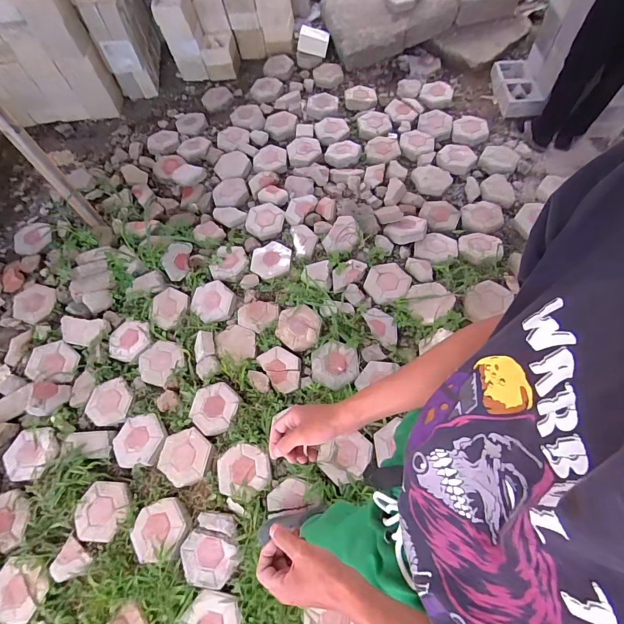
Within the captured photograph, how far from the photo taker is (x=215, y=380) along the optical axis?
1548 mm

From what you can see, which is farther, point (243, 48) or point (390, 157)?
point (243, 48)

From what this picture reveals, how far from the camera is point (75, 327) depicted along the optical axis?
5.365 feet

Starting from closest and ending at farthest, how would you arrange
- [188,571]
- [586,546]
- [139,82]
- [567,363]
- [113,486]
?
1. [586,546]
2. [567,363]
3. [188,571]
4. [113,486]
5. [139,82]

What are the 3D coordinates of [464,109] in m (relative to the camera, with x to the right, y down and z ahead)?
(0.947, -1.260, 2.263)

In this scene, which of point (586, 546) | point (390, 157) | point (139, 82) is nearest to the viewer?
point (586, 546)

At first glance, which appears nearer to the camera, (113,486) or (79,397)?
(113,486)

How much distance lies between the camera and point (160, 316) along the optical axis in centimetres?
167.6

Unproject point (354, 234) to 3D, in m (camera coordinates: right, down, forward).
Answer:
(0.197, -0.360, 1.693)

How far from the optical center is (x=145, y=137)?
2183mm

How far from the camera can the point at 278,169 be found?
2.056 m

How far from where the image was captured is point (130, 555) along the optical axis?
1.272m

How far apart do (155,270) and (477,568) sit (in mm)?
1746

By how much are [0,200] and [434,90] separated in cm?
267.1

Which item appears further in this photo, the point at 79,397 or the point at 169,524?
the point at 79,397

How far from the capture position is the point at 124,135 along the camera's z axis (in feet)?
7.251

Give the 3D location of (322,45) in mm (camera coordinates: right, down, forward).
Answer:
(64, -1681, 2294)

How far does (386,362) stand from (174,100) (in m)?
2.123

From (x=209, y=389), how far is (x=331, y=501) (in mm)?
643

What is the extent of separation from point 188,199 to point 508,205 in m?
1.672

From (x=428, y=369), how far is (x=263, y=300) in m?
1.297

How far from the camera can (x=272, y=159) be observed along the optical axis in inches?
80.49

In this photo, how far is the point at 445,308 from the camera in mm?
1541
